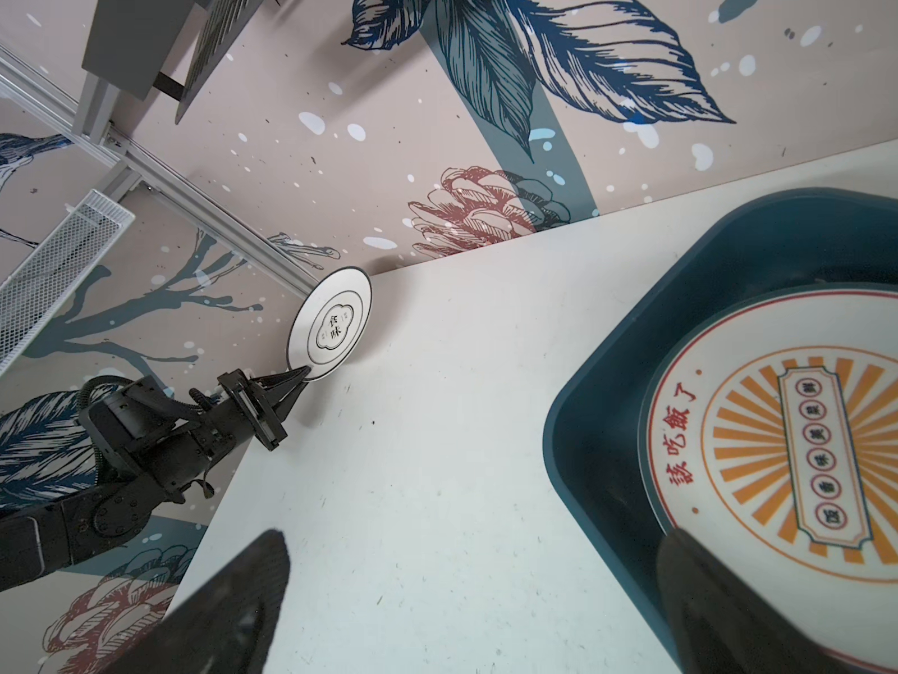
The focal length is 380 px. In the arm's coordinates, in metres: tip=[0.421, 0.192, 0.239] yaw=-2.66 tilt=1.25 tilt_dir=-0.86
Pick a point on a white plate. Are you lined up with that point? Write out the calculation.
White plate: at (825, 457)
Going straight down, the gripper lands at: (641, 611)
Offset right in the picture ≈ 0.103 m
Offset up in the picture ≈ 0.055 m
Picture right, in the arm's axes = (cos(yaw), sin(yaw)) = (cos(-2.66), sin(-2.66)) = (-0.886, -0.463)
Picture up, in the arm's axes = (-sin(yaw), cos(yaw)) = (0.463, -0.886)
Move = offset right * picture right + offset up * picture up = 0.103 * (-0.886, -0.463) + 0.055 * (0.463, -0.886) = (-0.066, -0.096) m
New position = tip + move = (0.421, 0.192) + (-0.066, -0.096) = (0.355, 0.096) m
Distance to move = sqrt((-0.066)^2 + (-0.096)^2) = 0.116 m
Lined up (within 0.02 m)? 0.116 >= 0.02, so no
